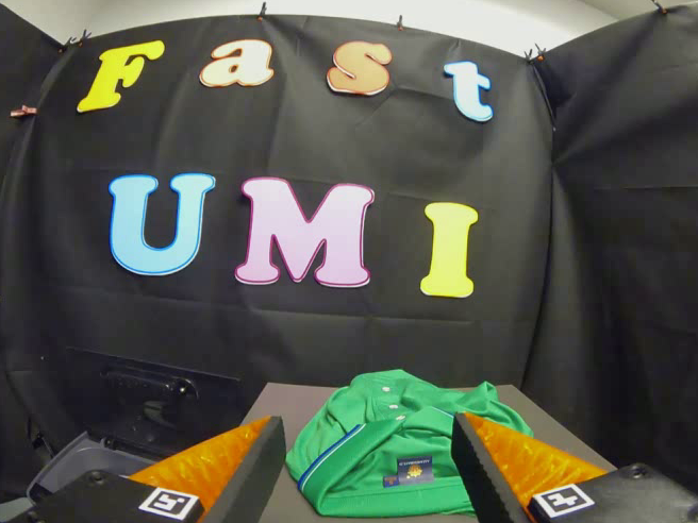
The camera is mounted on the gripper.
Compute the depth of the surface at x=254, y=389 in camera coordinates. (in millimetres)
About 851 mm
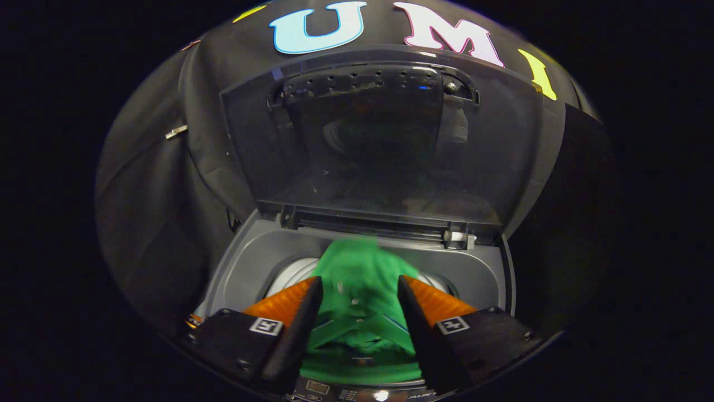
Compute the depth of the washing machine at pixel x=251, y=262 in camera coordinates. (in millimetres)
About 216 mm
